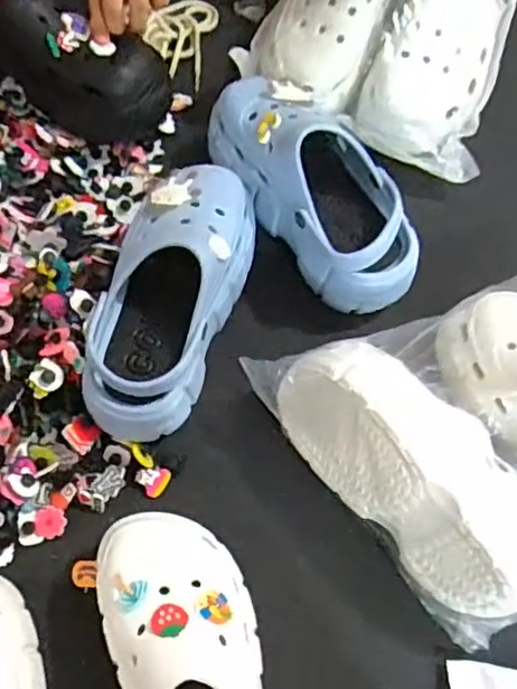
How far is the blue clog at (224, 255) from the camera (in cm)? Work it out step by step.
Edge pixels: (224, 168), (112, 438)
Actual size ~ 25.9 cm
Size in the image = sqrt((224 - 112)**2 + (438 - 168)**2) = 292 px
Focal length ~ 650 px
Distance from the camera = focal length * actual size / size in the image = 650 * 25.9 / 292 = 57.7 cm
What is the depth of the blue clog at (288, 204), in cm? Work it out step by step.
Edge pixels: (231, 83), (400, 299)
Actual size ~ 25.9 cm
Size in the image = sqrt((400 - 231)**2 + (299 - 83)**2) = 274 px
Distance from the camera = focal length * actual size / size in the image = 650 * 25.9 / 274 = 61.4 cm
